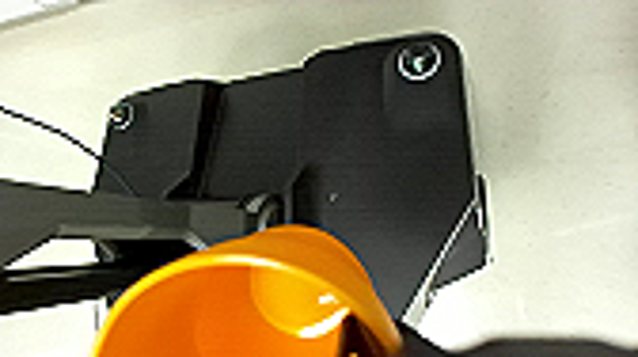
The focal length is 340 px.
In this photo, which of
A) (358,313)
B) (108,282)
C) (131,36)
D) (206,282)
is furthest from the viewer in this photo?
(131,36)

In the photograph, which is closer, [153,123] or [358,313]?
[358,313]

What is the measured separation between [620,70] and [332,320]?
77.2 cm

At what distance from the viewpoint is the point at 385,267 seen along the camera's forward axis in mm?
403

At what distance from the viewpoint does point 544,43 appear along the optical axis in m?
0.681

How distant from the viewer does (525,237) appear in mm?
634

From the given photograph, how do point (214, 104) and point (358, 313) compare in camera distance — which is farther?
point (214, 104)

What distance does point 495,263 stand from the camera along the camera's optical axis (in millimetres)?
641

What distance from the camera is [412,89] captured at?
456 millimetres

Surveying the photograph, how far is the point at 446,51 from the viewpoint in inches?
17.93

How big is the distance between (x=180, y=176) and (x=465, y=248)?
1.418 feet

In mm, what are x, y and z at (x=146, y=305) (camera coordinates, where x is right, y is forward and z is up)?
(-61, 121, -45)

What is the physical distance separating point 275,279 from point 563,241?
0.643 m

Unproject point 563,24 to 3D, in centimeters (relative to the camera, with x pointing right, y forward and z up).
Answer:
(48.5, 67.6, 30.4)

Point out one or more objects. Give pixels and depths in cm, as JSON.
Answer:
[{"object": "small orange bowl", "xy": [248, 298], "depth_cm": 17.3}]

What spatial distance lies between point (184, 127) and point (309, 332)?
503 mm

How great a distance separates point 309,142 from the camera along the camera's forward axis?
0.484 metres

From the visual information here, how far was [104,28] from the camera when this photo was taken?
114.5 centimetres
